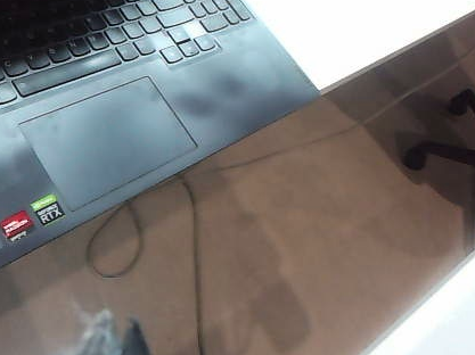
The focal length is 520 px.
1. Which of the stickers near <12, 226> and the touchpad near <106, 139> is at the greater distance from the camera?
The touchpad
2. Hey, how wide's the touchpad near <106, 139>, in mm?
75 mm
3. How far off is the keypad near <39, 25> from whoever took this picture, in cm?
42.4 cm
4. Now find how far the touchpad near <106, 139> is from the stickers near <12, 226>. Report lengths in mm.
96 mm
